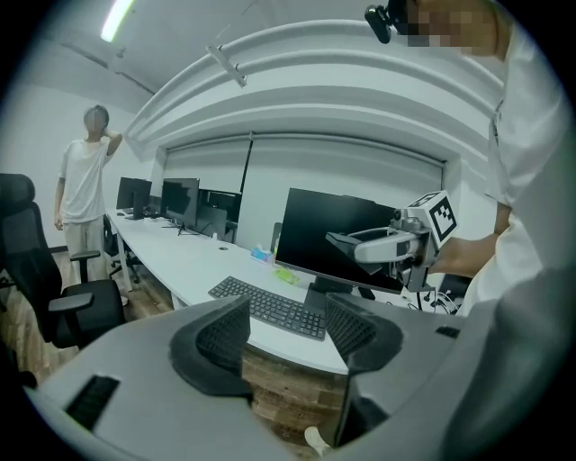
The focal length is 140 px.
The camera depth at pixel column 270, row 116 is 35.5 in.
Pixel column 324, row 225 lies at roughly 19.9 in from the camera.
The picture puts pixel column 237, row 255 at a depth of 33.0 in.
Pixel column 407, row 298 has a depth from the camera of 23.2 in.
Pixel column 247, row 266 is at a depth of 28.7 in.
